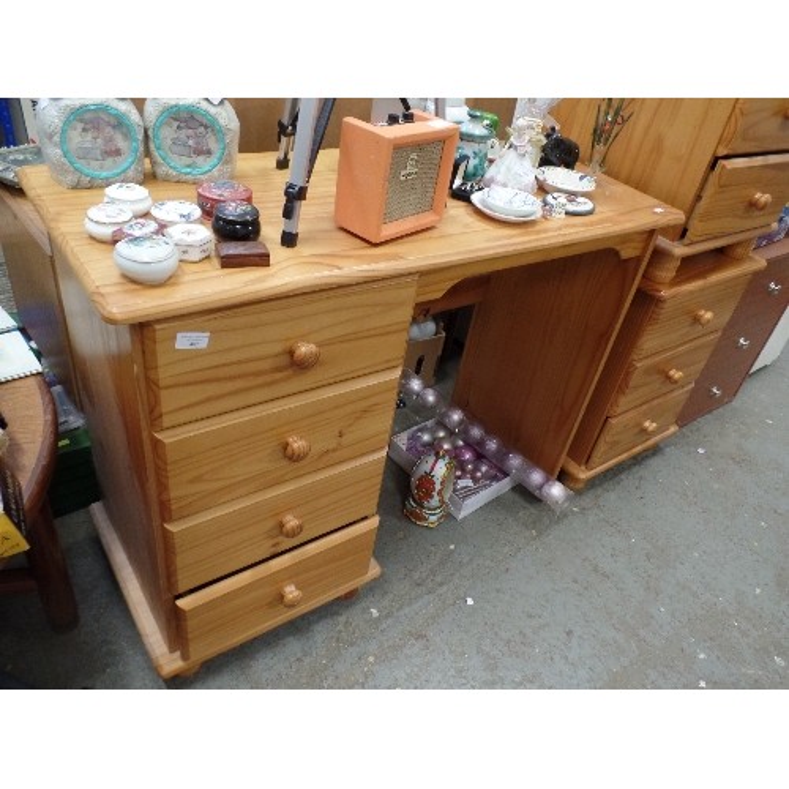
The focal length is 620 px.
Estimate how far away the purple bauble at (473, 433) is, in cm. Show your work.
Endpoints: (473, 421), (473, 446)
Real span ≈ 7.1 cm
Span in the image = 446 − 421 = 25 px
Distance from the camera = focal length × real span / span in the image = 620 × 7.1 / 25 = 176.1 cm
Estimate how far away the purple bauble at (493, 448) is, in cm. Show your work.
Endpoints: (491, 436), (491, 460)
Real span ≈ 7.2 cm
Span in the image = 460 − 436 = 24 px
Distance from the camera = focal length × real span / span in the image = 620 × 7.2 / 24 = 186.0 cm
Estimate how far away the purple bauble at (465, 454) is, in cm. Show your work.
Endpoints: (454, 454), (476, 454)
Real span ≈ 6.2 cm
Span in the image = 476 − 454 = 22 px
Distance from the camera = focal length × real span / span in the image = 620 × 6.2 / 22 = 174.7 cm
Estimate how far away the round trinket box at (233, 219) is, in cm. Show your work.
Endpoints: (211, 223), (260, 223)
Real span ≈ 6.5 cm
Span in the image = 260 − 211 = 49 px
Distance from the camera = focal length × real span / span in the image = 620 × 6.5 / 49 = 82.2 cm
